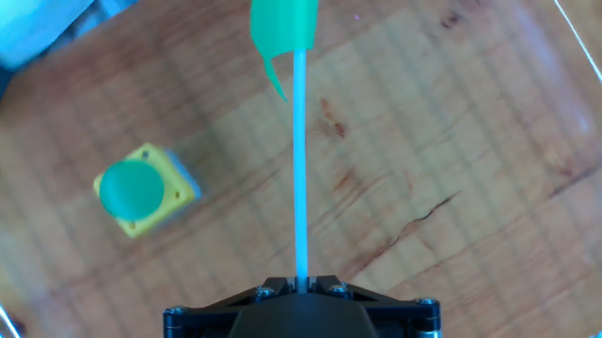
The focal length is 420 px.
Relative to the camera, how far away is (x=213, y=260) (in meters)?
0.496

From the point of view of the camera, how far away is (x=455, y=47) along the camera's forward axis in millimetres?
495

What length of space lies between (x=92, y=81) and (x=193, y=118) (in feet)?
0.407

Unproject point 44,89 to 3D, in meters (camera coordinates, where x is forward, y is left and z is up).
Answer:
(0.496, 0.302, 0.099)

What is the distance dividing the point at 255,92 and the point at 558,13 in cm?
36.5

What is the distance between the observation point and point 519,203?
49.7 cm

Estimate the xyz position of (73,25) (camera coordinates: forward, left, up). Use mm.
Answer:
(496, 269, 174)

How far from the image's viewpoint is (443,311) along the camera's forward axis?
1.632 ft

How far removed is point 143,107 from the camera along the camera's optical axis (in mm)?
496

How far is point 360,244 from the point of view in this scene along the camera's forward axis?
49.7cm

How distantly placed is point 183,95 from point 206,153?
7.3cm

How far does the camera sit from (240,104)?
0.496m

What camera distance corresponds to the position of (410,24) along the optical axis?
49.4 cm

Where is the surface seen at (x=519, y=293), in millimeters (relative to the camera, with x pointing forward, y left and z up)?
(497, -251, -138)

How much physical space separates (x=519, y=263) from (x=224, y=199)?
1.156 feet

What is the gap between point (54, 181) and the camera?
19.49 inches

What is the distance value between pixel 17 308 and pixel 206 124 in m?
0.307

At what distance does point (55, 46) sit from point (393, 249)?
1.511 ft
